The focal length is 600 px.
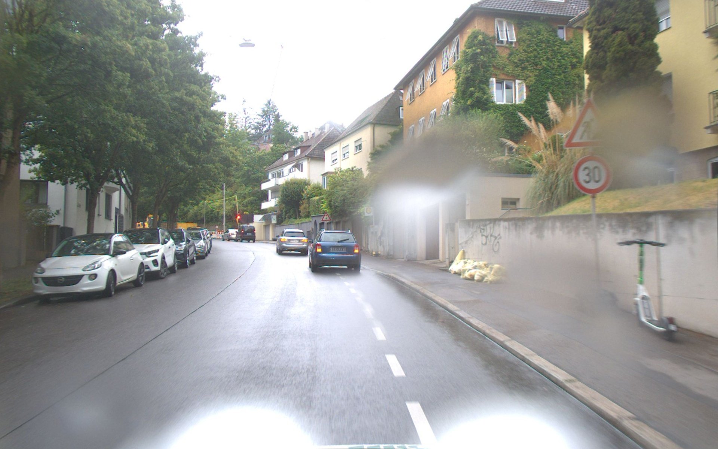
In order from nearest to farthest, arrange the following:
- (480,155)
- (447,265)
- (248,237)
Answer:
(447,265) → (480,155) → (248,237)

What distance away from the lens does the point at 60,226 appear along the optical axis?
29.7 m

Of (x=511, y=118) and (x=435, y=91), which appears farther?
(x=435, y=91)

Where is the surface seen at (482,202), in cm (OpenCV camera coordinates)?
(415, -60, 2130)

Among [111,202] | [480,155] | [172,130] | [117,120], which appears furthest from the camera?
[111,202]

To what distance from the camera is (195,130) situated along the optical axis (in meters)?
23.2

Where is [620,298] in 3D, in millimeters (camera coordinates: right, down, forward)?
(4068, 1177, 9612)

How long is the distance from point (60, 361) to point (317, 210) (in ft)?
175

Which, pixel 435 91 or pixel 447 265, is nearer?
pixel 447 265

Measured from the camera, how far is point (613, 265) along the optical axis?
392 inches

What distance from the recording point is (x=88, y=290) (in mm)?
13760

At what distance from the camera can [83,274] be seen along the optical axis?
13.7 m

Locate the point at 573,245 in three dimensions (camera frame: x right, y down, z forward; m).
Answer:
(3.97, 0.45, 11.52)

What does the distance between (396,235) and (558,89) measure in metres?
12.5

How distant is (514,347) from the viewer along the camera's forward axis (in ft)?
24.3

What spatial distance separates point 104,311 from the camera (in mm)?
11398

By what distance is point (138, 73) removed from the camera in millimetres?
15250

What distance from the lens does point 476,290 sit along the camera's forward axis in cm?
1307

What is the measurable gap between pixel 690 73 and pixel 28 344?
2015cm

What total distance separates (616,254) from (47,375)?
8.20 metres

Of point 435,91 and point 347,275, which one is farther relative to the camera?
point 435,91

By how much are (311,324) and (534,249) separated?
20.4ft

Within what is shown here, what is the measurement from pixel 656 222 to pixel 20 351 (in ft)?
29.2
